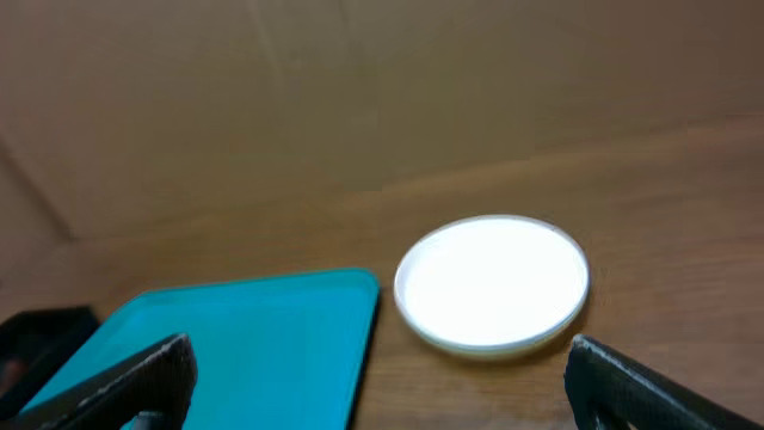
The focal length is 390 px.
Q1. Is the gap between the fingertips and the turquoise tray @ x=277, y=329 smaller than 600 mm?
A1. Yes

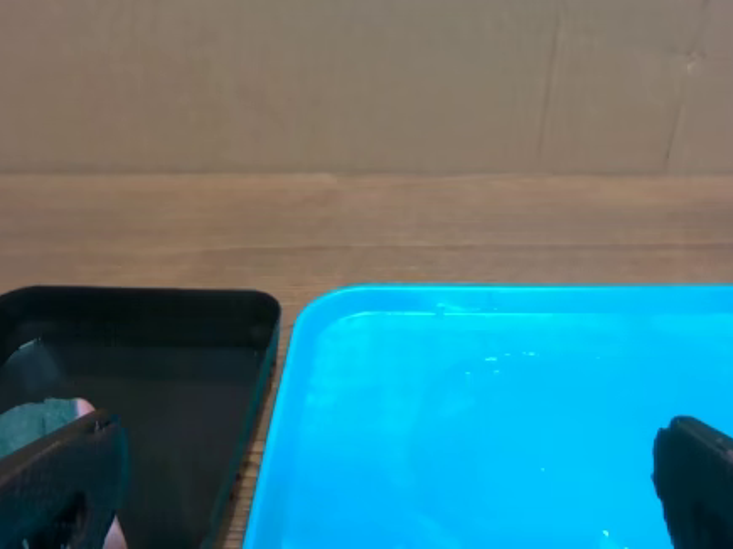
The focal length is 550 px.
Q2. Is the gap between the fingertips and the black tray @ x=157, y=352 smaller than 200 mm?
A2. No

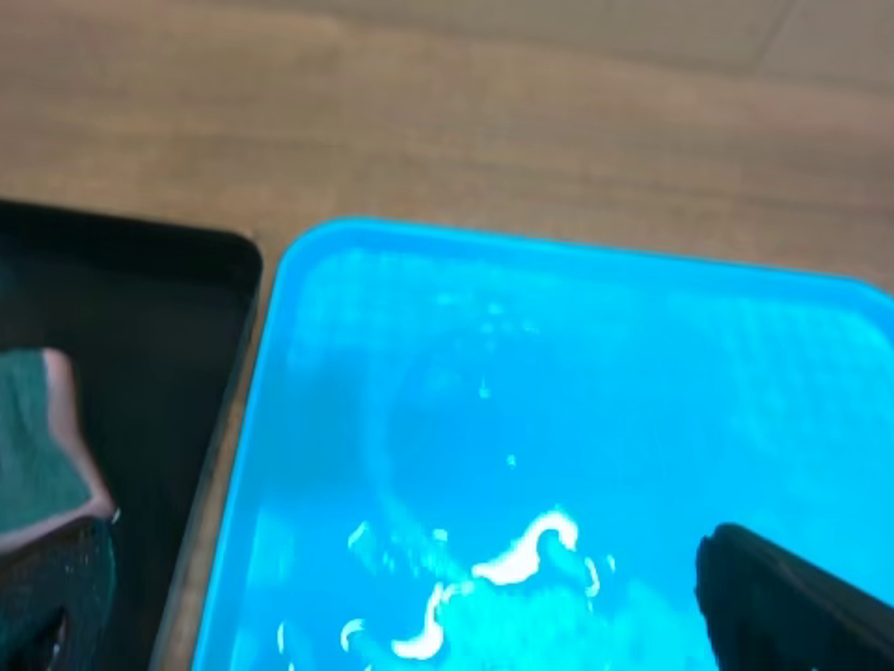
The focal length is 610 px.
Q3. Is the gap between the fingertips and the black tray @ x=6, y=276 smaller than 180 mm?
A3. No

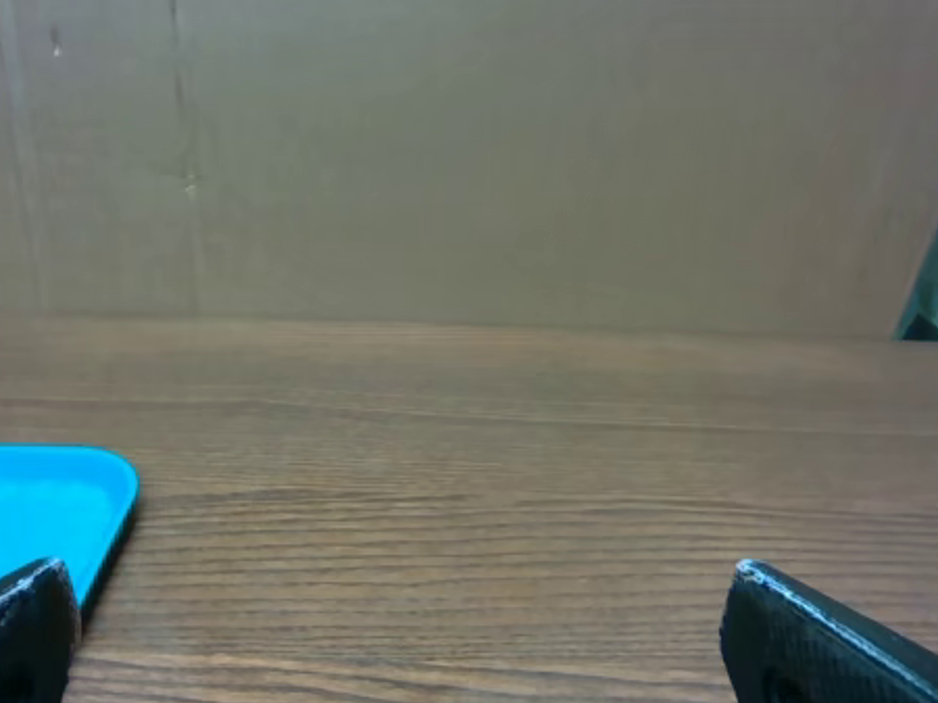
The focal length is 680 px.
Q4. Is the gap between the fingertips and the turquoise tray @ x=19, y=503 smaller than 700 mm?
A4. Yes

